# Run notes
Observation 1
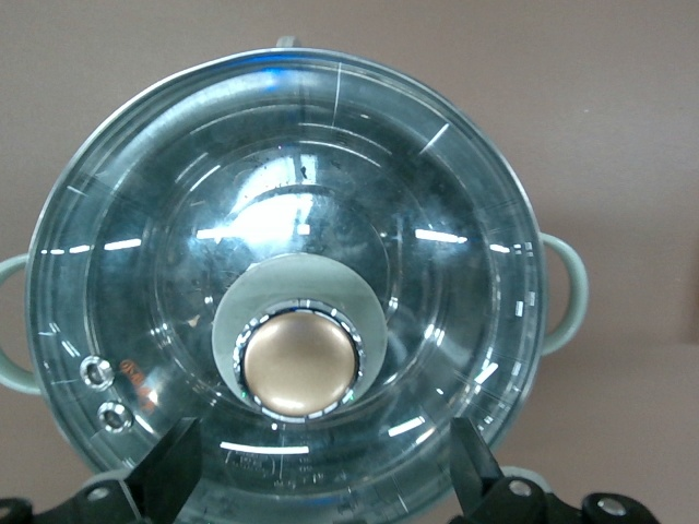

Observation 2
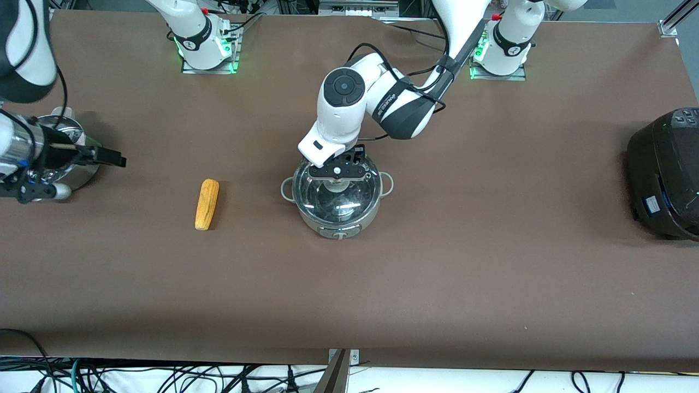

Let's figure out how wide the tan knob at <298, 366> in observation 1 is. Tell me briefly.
Close to 3.7 cm.
